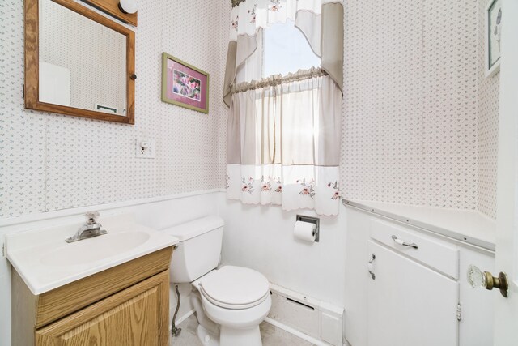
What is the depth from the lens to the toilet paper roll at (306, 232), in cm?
138.2
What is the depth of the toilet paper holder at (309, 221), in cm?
141.9
